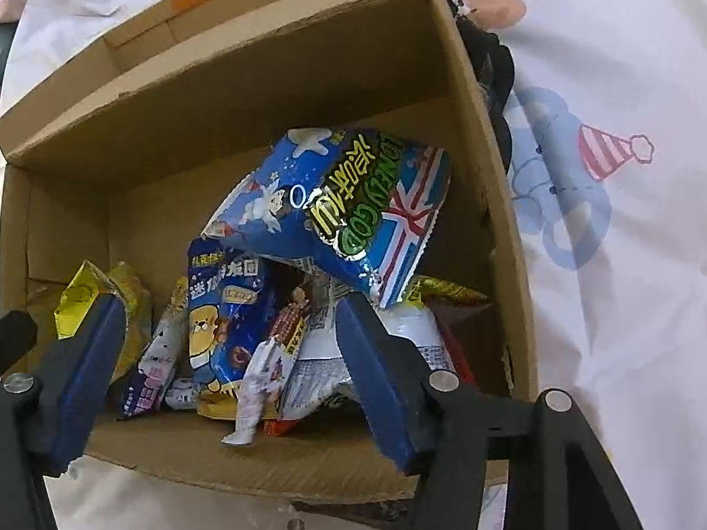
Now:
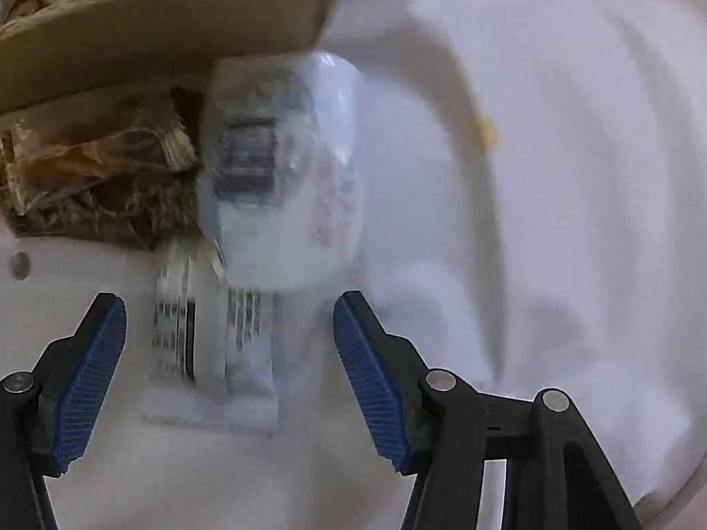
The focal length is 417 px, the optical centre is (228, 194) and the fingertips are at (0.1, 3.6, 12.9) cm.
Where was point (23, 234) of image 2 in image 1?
[301, 510]
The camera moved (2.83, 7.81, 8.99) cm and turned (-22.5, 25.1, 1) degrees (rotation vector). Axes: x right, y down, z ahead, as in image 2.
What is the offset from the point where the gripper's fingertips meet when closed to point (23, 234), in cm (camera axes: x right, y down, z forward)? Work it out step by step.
Match in image 1: (301, 510)
Lens distortion: too large to triangulate
Depth by eye ≈ 13.9 cm
Right of the camera ≈ -7.5 cm
Down from the camera ≈ 1.5 cm
Offset = (right, down, depth) - fingertips = (-7.5, 1.5, 13.9) - (0.1, 3.6, 12.9) = (-7.6, -2.1, 1.0) cm
Between the fingers? no
